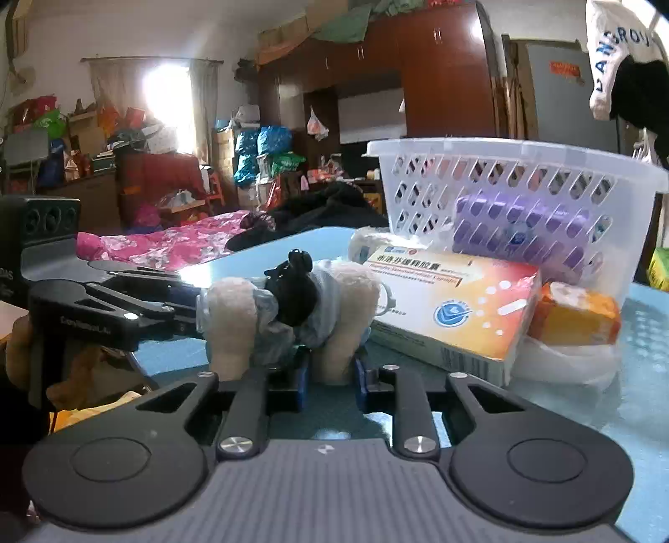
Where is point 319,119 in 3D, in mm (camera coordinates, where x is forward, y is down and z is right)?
(3143, -1779, -127)

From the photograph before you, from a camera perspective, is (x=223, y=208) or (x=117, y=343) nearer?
(x=117, y=343)

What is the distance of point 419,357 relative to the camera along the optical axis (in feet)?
0.57

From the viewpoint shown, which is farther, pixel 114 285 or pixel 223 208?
pixel 223 208

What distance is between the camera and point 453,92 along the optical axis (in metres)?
2.02

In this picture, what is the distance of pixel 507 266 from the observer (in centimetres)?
16.8

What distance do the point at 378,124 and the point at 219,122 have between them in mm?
1921

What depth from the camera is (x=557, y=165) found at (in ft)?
0.50

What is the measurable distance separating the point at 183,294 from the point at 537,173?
27.6 cm

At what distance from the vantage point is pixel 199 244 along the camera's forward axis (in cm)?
139.7

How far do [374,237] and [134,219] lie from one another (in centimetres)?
297.0

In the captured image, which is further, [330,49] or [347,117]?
[347,117]

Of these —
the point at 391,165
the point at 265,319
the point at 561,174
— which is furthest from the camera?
the point at 391,165

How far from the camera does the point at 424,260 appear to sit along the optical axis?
0.20 metres

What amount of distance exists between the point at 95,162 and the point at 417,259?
3.04 metres

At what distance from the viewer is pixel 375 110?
9.742 feet

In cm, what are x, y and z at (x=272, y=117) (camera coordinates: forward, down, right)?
(332.2, -194.3, -70.1)

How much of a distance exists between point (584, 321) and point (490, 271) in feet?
0.23

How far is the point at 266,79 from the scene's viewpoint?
3178mm

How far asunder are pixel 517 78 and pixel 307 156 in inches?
91.47

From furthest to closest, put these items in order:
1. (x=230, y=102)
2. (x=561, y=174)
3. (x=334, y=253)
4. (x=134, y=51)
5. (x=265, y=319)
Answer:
(x=230, y=102)
(x=134, y=51)
(x=334, y=253)
(x=561, y=174)
(x=265, y=319)

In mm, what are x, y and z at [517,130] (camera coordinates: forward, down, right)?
(2061, -1263, 1577)

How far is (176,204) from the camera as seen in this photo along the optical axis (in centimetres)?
266.2
